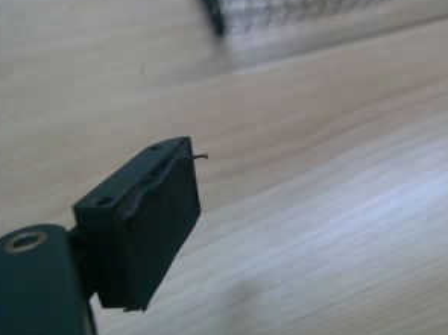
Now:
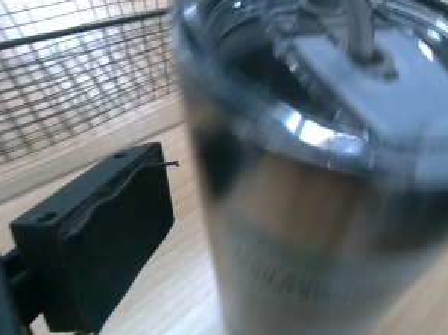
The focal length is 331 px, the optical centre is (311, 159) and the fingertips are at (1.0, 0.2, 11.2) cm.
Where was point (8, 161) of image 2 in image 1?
[279, 26]
